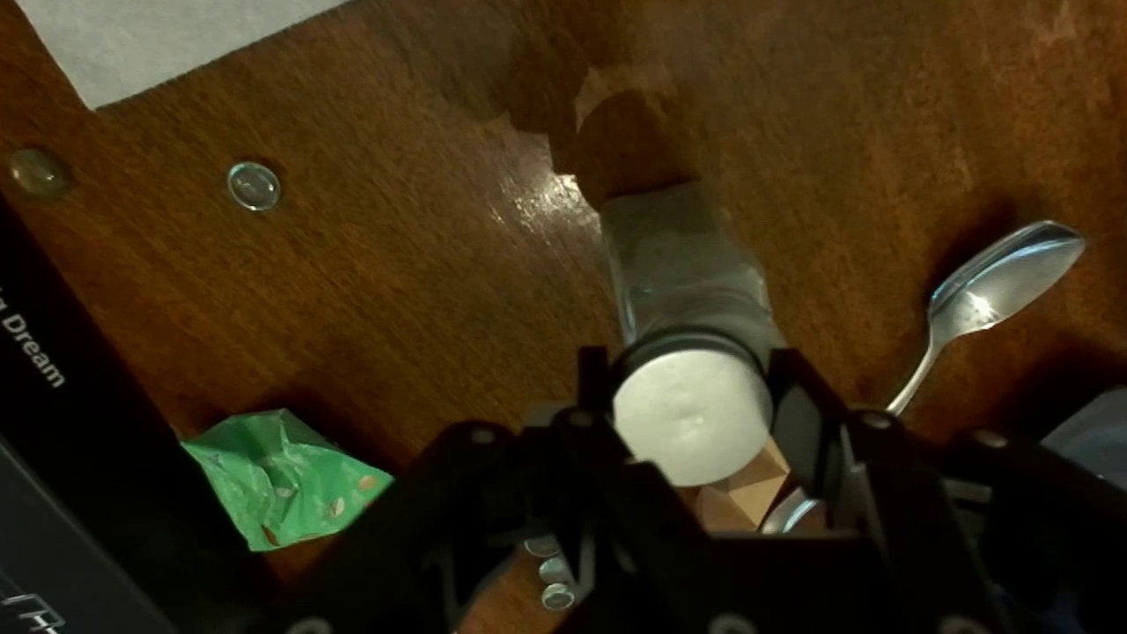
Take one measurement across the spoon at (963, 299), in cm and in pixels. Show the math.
Actual span ≈ 2.8 cm
Endpoints: (946, 278), (988, 328)
Span in the image = √((988 − 946)² + (328 − 278)²) = 65 px
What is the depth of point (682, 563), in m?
0.080
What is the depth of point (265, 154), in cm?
23.9
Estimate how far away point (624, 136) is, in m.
0.241
